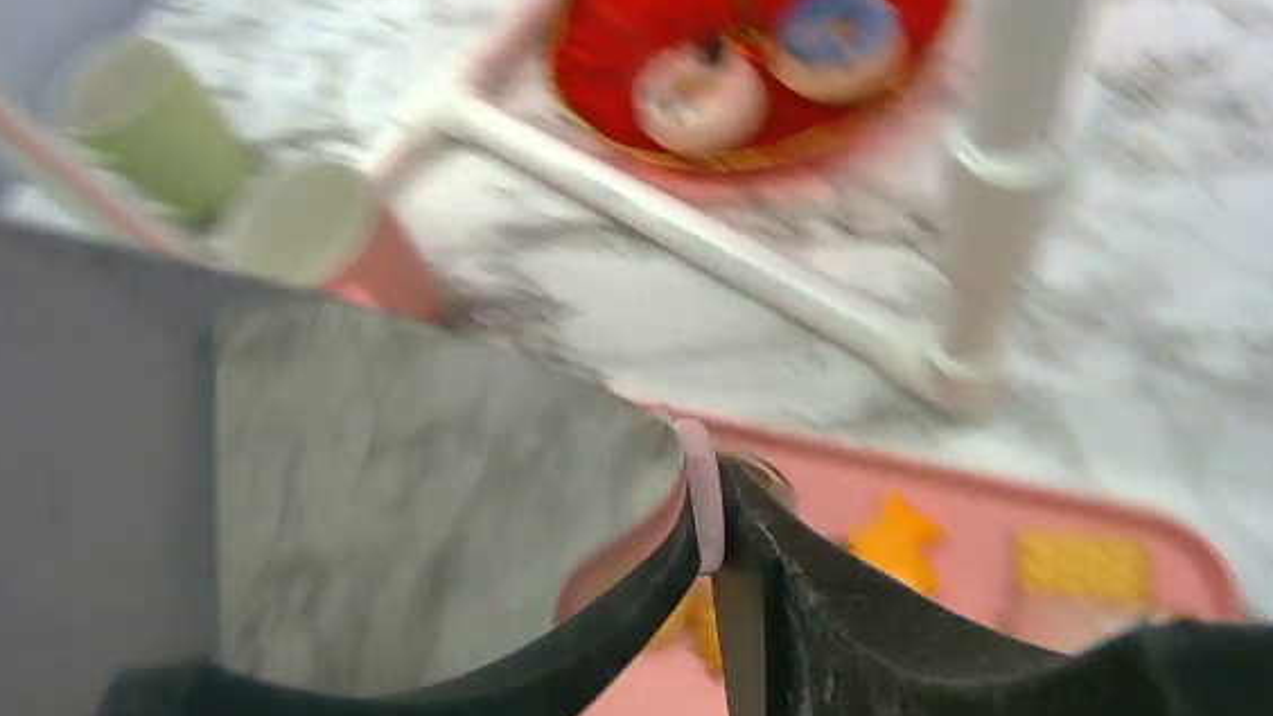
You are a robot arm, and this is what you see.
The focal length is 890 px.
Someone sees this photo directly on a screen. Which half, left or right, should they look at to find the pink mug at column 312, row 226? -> Left
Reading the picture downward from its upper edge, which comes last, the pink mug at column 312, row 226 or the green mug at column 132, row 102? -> The pink mug
